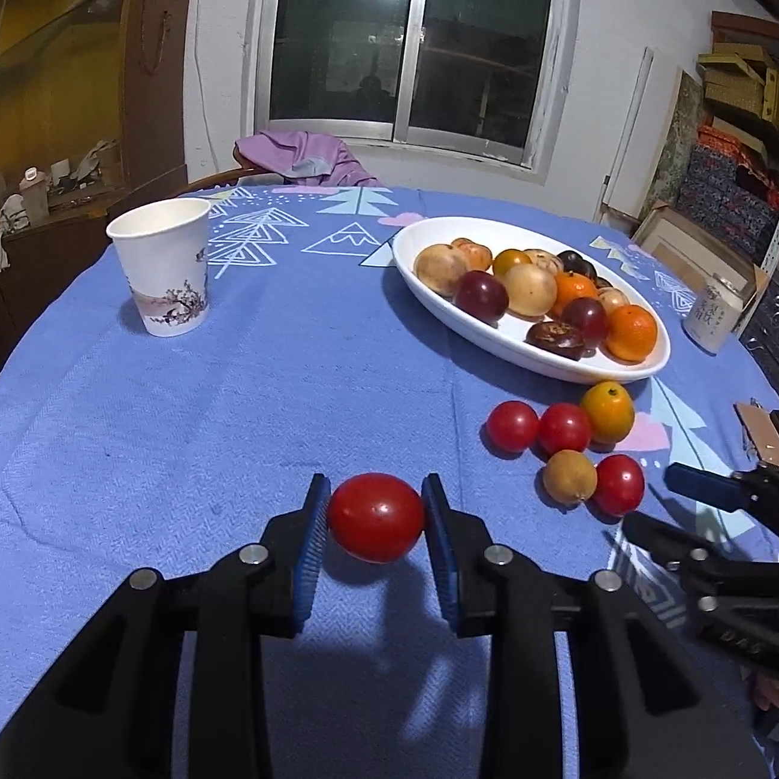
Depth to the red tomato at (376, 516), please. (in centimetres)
9.9 cm
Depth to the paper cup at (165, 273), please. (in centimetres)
19.3 cm
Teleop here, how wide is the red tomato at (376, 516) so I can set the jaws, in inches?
1.1 in
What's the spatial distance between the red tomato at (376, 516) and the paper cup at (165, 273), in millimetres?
194 mm
